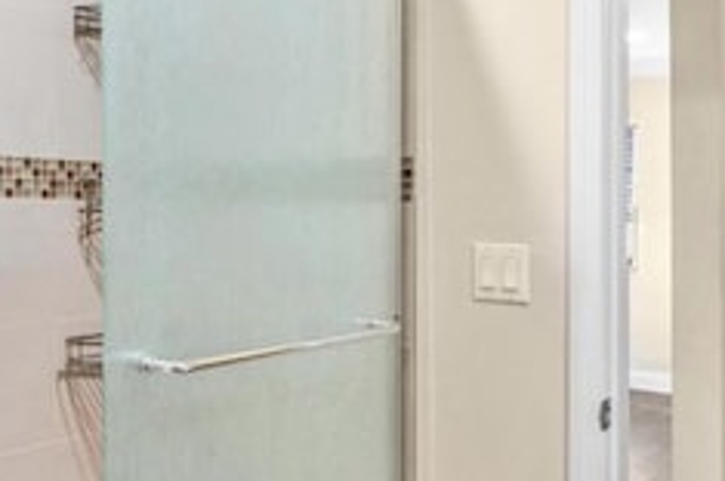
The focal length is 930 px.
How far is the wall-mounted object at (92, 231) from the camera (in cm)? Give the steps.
Opposite edges: (96, 173), (96, 289)
Actual size ≈ 29.8 cm
Size in the image = 289 - 173 = 116 px
Distance from the camera = focal length · actual size / size in the image = 930 · 29.8 / 116 = 238.9 cm
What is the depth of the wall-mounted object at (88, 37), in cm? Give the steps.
Opposite edges: (96, 3), (96, 82)
Actual size ≈ 20.0 cm
Size in the image = 82 - 3 = 79 px
Distance from the camera = focal length · actual size / size in the image = 930 · 20.0 / 79 = 235.4 cm
